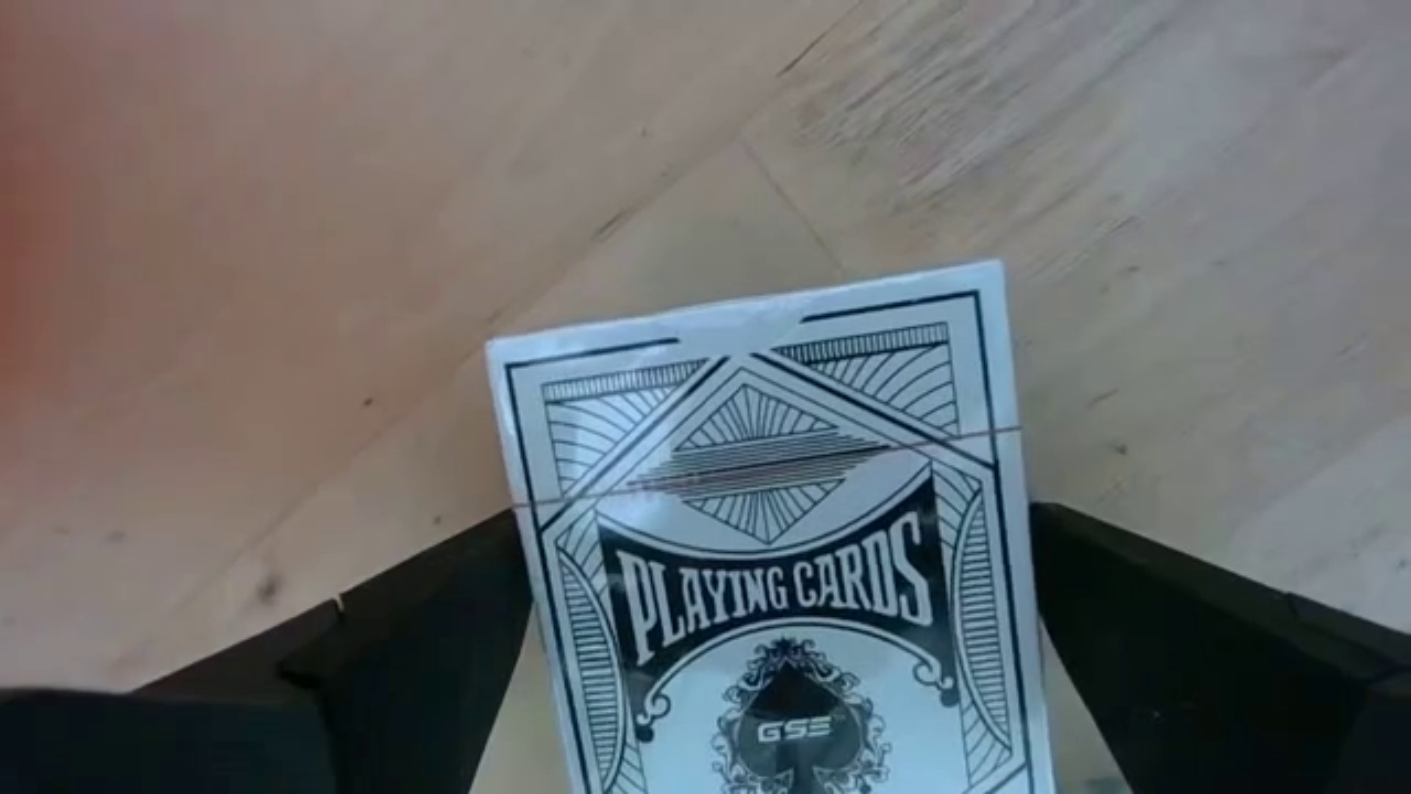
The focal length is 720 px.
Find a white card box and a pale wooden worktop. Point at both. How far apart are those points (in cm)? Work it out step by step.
White card box: pixel (777, 550), depth ≈ 8.9 cm
Pale wooden worktop: pixel (331, 263), depth ≈ 10.7 cm
Difference in the image plane ≈ 7.6 cm
Depth difference = 10.7 − 8.9 = 1.8 cm
Straight-line distance = √(difference in the image plane² + depth difference²) = √(7.6² + 1.8²) = 7.8 cm
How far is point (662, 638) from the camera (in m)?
0.091
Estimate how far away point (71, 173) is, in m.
0.107
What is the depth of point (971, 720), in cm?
9.1
